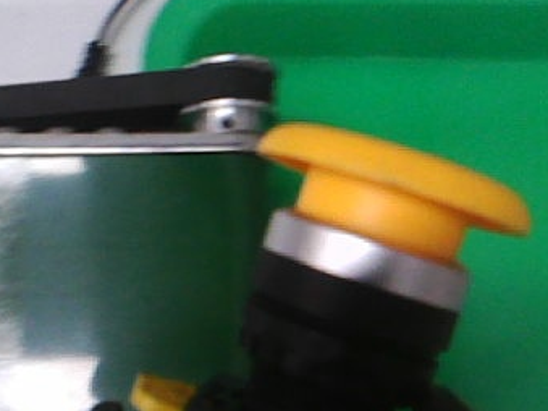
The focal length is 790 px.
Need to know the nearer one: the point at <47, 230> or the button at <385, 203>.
the button at <385, 203>
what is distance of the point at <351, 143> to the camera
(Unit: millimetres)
105 mm
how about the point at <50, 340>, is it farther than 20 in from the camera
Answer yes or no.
no
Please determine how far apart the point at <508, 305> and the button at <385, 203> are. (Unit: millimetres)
203 mm
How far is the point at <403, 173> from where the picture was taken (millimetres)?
102 mm
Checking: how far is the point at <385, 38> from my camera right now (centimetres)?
29.0 cm
